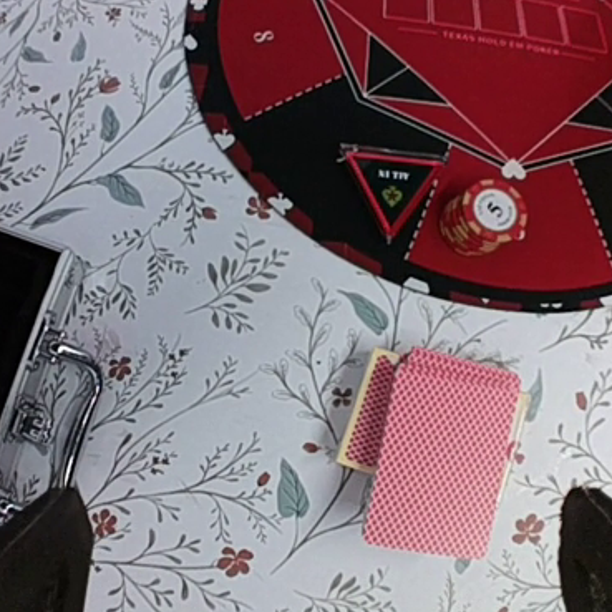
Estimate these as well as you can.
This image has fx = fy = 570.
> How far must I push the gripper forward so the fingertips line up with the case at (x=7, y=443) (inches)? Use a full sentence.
Measured along the approach axis, the fingertips are short of the case at (x=7, y=443) by 5.0in.
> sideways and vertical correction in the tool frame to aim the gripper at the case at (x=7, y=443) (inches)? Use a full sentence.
The in-plane displacement from the gripper axis to the case at (x=7, y=443) amounts to 6.8in left and 5.0in down.
